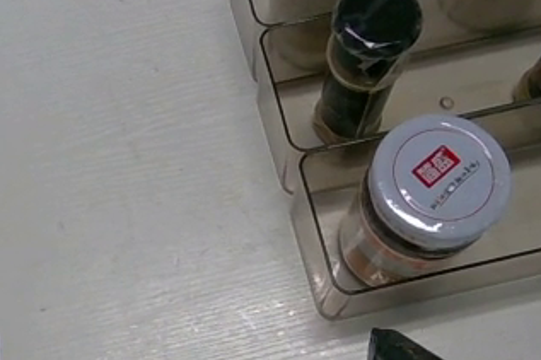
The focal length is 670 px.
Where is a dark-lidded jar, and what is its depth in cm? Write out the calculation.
Pixel: (376, 17)
Opposite edges: (328, 48), (397, 79)
Size in pixels = √((397 - 328)² + (79 - 48)²) = 76 px
True size ≈ 3.8 cm
Distance = focal length · true size / size in pixels = 670 · 3.8 / 76 = 33.5 cm
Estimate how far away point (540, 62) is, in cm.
38.7
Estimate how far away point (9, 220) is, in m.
0.405
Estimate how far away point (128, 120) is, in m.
0.423
